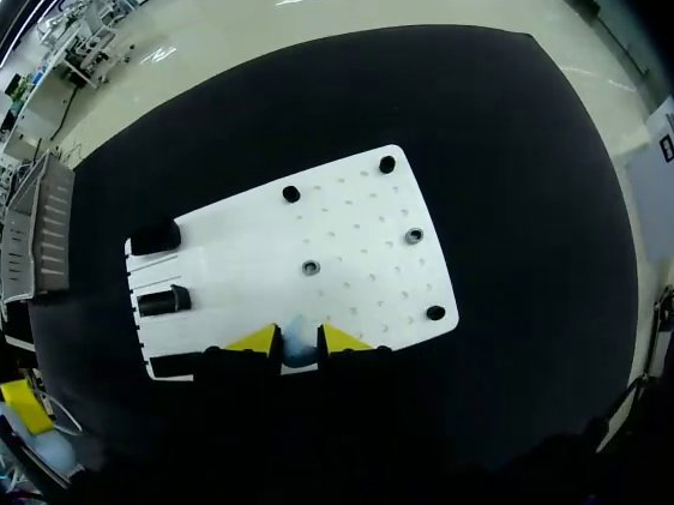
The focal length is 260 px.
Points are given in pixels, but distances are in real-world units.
est. distance the point at (398, 251) to the point at (182, 61): 84 in
dist the point at (414, 73) to the board @ (334, 232): 8 in
estimated depth of the board @ (334, 232): 8 in
the point at (416, 84) camera depth: 8 in
farther from viewpoint the point at (182, 61) vs the point at (398, 251): The point at (182, 61)
